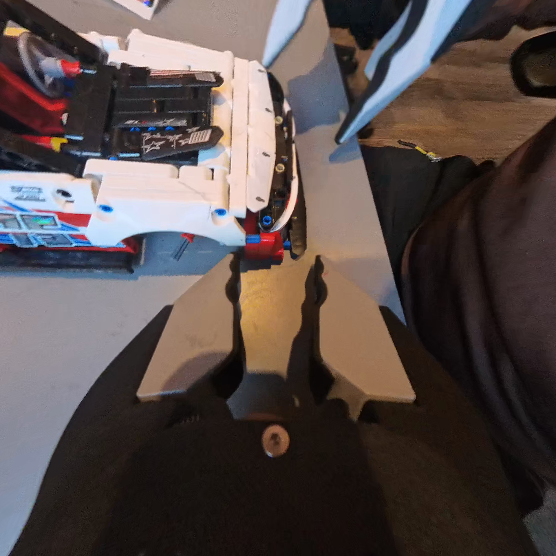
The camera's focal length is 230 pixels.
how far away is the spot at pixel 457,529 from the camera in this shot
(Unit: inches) The camera is 1.5 in from the spot at pixel 457,529.
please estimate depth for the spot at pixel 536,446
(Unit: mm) Close to 183 mm.
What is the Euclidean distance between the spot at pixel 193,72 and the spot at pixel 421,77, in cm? They're about 169.7 cm apart.
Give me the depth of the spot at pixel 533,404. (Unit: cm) Maybe 16.9 cm.
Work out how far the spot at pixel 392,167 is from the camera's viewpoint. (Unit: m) It's 0.297 m away.
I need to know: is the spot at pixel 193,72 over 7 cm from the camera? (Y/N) Y
